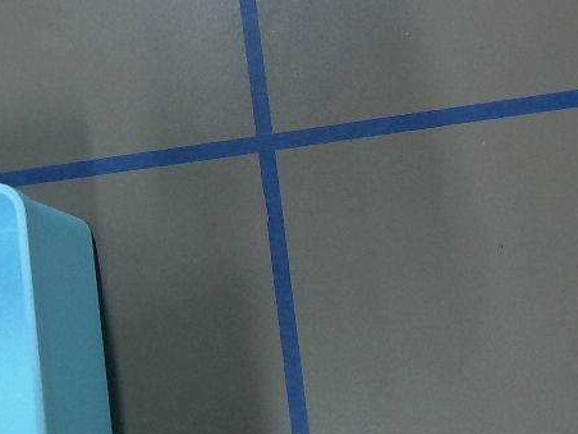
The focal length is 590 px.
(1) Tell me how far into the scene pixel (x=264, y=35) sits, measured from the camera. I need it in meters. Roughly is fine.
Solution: Looks like 0.36m.
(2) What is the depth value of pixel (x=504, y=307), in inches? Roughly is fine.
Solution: 14in.
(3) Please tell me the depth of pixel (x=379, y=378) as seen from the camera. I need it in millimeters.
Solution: Somewhere near 347mm.
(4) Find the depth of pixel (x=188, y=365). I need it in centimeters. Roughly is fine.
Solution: It's roughly 35cm from the lens.
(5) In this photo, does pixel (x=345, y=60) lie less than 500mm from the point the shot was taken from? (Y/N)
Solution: Y
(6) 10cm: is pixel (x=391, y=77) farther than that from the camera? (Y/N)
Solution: Y
